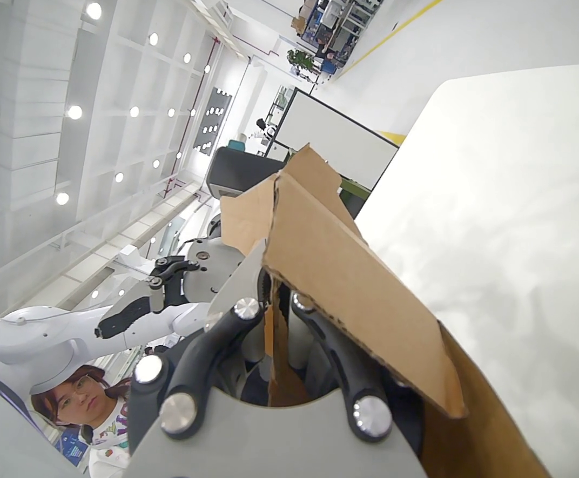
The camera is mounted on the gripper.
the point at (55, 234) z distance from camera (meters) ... 4.23
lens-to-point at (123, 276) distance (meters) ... 5.11
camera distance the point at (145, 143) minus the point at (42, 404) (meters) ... 4.65
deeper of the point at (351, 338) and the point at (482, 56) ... point at (482, 56)
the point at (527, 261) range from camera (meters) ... 0.21
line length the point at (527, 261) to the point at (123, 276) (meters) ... 6.08
